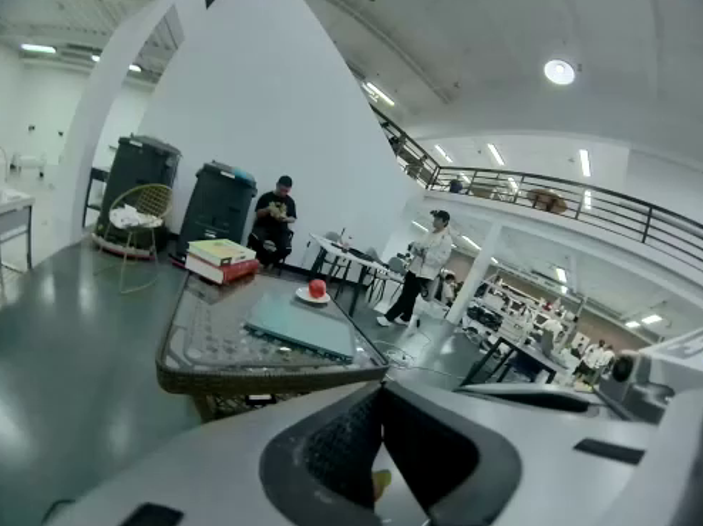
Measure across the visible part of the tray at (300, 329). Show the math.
Physical span ≈ 34.3 cm
Edges: (252, 308), (353, 340)
Apparent span = sqrt((353 - 252)^2 + (340 - 308)^2) = 106 px
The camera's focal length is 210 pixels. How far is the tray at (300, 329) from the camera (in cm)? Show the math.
Depth = focal length * physical span / apparent span = 210 * 34.3 / 106 = 68.0 cm
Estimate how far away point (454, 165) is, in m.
5.321
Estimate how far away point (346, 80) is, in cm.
234.5
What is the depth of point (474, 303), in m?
4.297
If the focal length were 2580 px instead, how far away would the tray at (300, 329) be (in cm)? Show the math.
Depth = focal length * physical span / apparent span = 2580 * 34.3 / 106 = 834.8 cm
